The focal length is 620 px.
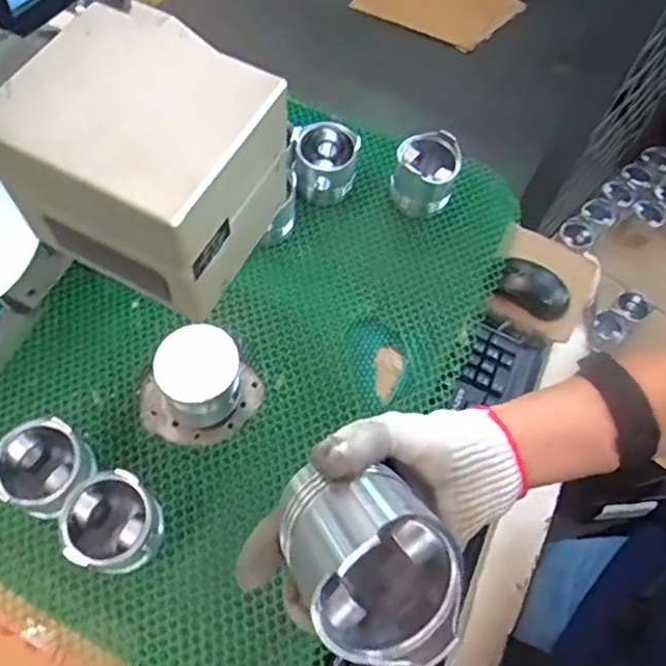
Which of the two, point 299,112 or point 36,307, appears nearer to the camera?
point 36,307

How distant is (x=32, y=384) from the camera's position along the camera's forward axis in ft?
2.137

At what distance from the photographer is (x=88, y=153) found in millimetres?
266

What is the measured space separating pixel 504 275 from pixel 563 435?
1.426 ft

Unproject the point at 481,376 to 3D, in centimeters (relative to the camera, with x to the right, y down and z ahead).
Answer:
(18.4, 5.2, 78.6)

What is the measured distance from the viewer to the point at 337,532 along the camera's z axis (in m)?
0.311

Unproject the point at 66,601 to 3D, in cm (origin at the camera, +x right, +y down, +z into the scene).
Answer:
(-24.2, 24.3, 57.3)

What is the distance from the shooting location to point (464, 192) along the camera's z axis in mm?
807

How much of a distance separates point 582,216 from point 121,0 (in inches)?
45.76

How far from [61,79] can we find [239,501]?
441mm

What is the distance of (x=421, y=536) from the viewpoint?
0.303 m

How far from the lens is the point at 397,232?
0.775 meters

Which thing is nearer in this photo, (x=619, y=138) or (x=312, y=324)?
(x=312, y=324)

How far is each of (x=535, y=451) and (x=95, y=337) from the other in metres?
0.484

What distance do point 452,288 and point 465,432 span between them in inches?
15.68

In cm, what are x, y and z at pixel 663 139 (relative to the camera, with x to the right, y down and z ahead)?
(87.1, -51.2, 165.5)

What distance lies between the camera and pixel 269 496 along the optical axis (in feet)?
2.044

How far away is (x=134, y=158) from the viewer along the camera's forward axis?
0.267 meters

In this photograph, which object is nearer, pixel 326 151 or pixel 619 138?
pixel 326 151

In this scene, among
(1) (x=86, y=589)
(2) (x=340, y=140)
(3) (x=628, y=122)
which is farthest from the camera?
(3) (x=628, y=122)

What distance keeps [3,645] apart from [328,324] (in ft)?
3.360

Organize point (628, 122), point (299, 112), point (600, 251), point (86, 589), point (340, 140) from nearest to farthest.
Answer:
1. point (86, 589)
2. point (340, 140)
3. point (299, 112)
4. point (628, 122)
5. point (600, 251)

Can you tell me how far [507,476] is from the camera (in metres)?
0.375
